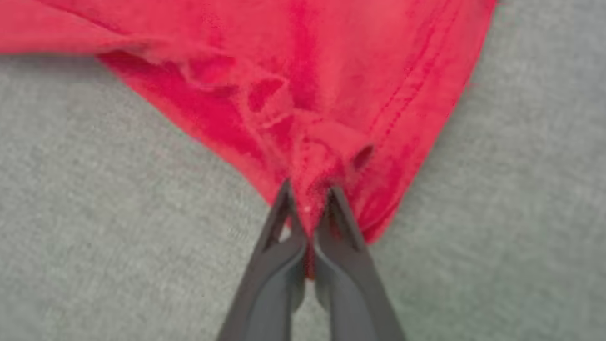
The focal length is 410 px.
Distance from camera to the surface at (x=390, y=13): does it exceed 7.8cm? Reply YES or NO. YES.
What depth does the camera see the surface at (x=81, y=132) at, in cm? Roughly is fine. It's roughly 15cm from the lens.
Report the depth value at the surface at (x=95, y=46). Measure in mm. About 142mm from the camera.
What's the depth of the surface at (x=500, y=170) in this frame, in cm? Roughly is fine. About 13cm.
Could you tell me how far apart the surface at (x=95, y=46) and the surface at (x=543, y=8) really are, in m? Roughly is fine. My estimate is 0.16m.
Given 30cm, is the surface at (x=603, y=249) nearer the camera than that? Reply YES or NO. YES.
